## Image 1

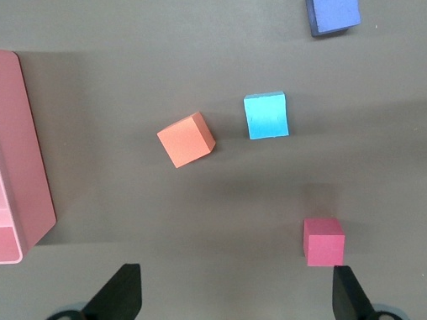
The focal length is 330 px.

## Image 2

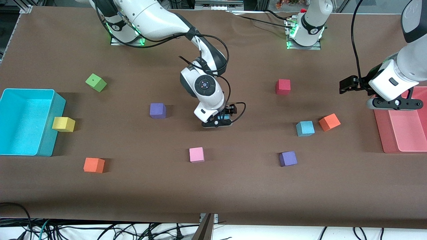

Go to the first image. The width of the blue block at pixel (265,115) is 59 mm.
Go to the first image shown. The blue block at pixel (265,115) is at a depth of 474 mm.
